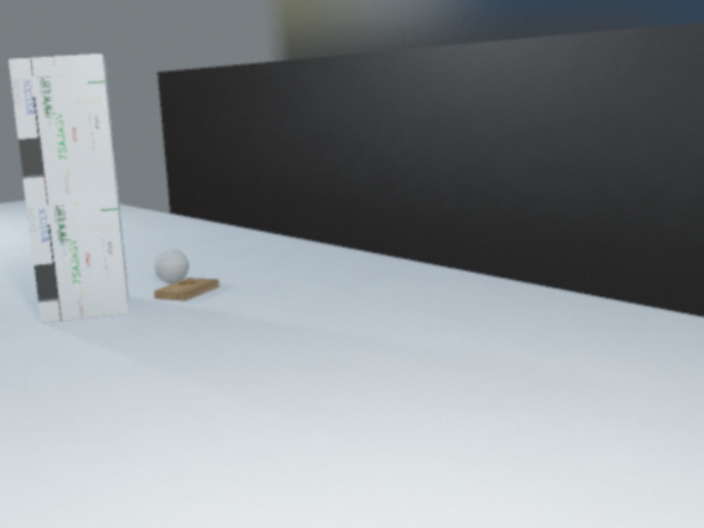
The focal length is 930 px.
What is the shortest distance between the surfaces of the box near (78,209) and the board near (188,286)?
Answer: 0.027m
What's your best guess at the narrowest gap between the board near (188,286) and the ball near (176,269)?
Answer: 0.010m
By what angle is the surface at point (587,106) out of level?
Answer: 90 deg
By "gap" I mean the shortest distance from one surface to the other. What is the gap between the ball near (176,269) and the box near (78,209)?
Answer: 0.050m
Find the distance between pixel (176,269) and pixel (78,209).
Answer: 0.171m
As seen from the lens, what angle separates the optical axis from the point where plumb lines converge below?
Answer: 78 deg
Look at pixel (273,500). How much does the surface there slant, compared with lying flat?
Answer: 0 deg
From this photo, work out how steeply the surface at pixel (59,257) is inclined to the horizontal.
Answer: 90 deg
